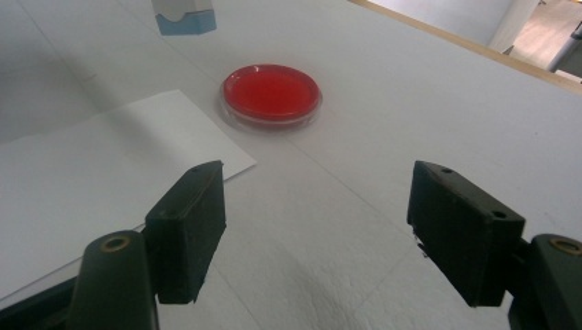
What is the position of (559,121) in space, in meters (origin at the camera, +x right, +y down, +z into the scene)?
(0.246, -0.040, 0.270)

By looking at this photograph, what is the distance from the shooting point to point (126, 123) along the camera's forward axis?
8.17 inches

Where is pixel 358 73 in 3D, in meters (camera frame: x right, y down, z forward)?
(0.068, -0.090, 0.293)

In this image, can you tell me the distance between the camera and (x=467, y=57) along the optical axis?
352mm

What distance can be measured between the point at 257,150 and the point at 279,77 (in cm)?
7.8

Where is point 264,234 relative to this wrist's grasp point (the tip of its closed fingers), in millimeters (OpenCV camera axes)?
(-22, 28, 45)

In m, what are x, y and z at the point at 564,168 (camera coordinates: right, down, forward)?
(0.207, 0.002, 0.223)

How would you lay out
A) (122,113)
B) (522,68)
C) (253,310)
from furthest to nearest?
(522,68) > (122,113) > (253,310)

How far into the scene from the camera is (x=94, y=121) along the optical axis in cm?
20.6

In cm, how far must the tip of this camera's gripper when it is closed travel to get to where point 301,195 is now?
6.6

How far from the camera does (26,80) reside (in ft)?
0.764

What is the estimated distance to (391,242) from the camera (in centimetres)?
16.2

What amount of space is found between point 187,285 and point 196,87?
0.678ft

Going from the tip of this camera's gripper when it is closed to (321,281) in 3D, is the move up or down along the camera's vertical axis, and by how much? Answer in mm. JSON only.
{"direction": "down", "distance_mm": 47}

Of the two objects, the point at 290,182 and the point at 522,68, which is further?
the point at 522,68

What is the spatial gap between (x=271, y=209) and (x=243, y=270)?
0.038 meters

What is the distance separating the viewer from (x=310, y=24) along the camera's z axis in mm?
373

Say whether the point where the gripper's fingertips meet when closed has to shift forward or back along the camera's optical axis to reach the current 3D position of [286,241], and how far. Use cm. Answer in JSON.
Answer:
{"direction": "forward", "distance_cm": 4.3}

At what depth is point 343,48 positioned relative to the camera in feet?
1.082

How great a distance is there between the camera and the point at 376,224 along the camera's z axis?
16.9 cm

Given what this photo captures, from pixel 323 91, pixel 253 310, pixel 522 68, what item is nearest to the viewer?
pixel 253 310

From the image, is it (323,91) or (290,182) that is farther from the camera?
(323,91)

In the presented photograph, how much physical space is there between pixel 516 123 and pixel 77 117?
1.158 feet

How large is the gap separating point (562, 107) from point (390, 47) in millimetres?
179

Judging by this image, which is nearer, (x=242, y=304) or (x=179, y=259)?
(x=179, y=259)

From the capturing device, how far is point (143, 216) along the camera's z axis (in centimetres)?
15.7

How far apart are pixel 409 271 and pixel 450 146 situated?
12.0cm
